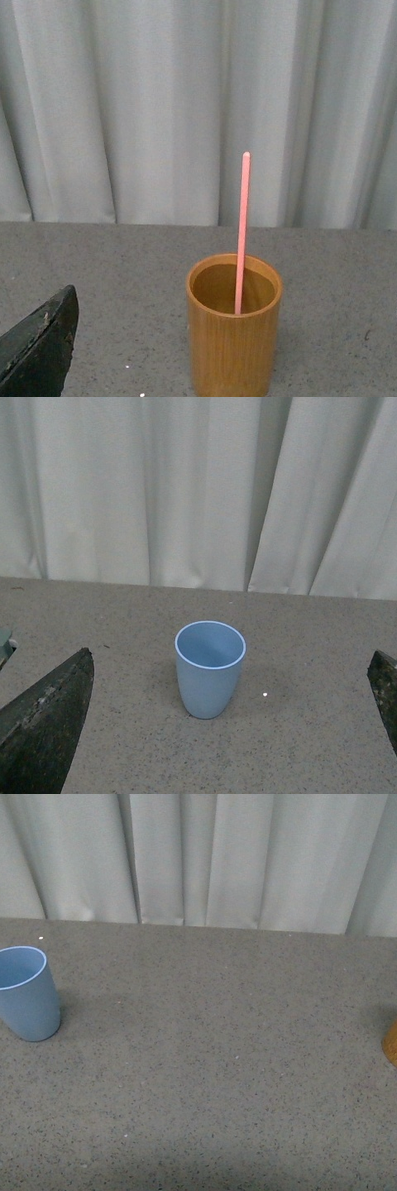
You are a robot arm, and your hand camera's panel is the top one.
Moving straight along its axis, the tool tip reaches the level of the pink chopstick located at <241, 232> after 0.226 m.
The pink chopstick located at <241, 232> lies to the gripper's right.
